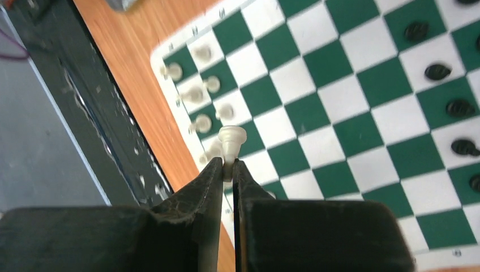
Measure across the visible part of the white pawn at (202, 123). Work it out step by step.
True span ≈ 2.3 cm
Opposite edges: (197, 131), (208, 116)
Apparent span = √((208 - 197)² + (131 - 116)²) = 19 px
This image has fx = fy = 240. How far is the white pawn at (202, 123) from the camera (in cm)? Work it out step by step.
Depth = focal length × true span / apparent span = 240 × 2.3 / 19 = 29.1 cm
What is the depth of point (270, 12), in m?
0.243
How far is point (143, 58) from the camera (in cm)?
31.0
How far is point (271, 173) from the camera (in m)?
0.275
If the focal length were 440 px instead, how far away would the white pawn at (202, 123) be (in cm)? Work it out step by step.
Depth = focal length × true span / apparent span = 440 × 2.3 / 19 = 53.3 cm
